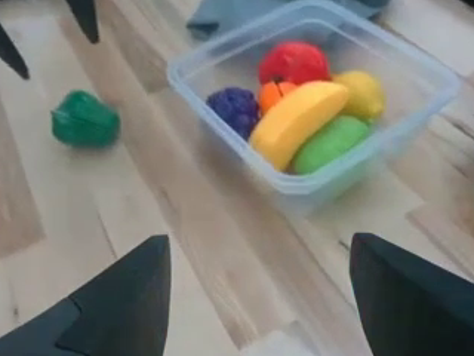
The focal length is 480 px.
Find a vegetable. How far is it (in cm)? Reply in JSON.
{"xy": [295, 61], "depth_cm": 39.9}
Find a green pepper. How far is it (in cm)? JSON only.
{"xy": [85, 120], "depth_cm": 40.3}
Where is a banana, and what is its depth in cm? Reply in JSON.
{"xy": [308, 107], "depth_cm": 33.5}
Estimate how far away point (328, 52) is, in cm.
44.0
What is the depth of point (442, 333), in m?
0.070
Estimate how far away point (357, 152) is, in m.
0.306
